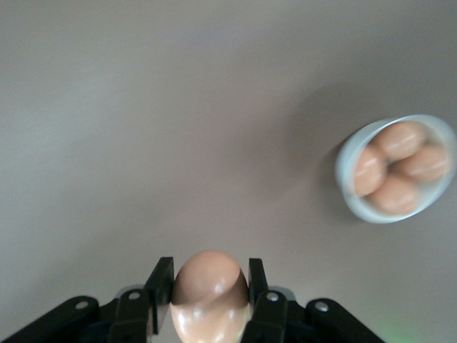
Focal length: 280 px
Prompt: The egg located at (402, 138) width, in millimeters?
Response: Roughly 37 mm.

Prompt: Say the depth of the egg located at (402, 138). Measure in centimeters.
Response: Roughly 27.7 cm.

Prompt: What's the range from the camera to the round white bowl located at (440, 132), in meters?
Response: Roughly 0.289 m.

